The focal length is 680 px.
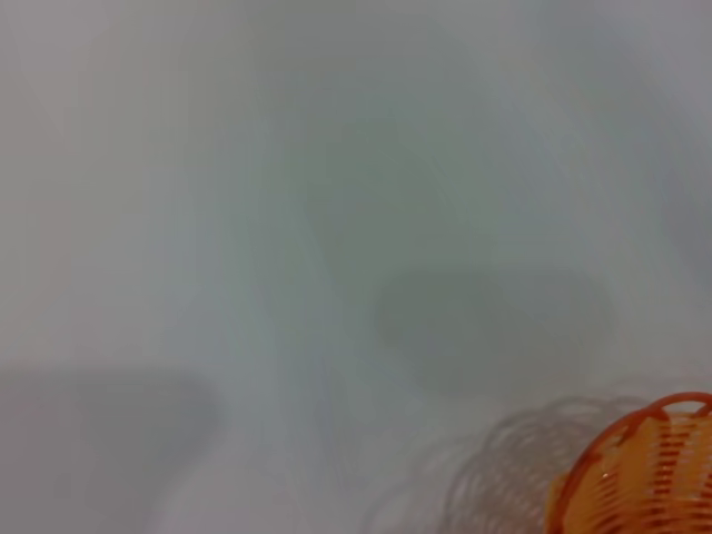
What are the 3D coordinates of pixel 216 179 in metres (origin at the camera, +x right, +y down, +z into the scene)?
(-0.057, -0.039, 0.294)

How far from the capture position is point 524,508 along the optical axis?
26.7 centimetres

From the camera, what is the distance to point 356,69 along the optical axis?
1.117 ft

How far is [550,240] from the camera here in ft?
1.075

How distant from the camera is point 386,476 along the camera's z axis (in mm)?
253

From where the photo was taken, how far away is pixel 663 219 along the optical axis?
362 mm

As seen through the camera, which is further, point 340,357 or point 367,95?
point 367,95

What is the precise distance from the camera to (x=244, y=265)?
27.7cm

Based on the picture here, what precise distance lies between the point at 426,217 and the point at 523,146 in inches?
3.12

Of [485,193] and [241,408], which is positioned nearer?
[241,408]

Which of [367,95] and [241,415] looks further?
[367,95]

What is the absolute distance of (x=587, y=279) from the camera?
0.325 metres

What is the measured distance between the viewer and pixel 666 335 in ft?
1.070

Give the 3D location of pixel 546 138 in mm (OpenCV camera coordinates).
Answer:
(105, -70, 361)

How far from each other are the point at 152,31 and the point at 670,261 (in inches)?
11.01

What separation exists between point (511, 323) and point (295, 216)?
0.346 feet

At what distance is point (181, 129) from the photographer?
0.990 feet

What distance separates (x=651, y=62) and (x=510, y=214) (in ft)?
0.589

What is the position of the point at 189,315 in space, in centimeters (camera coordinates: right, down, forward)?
(-6.2, 1.8, 26.5)

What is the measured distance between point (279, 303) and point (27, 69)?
153 mm

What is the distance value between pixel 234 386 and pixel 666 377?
7.85 inches
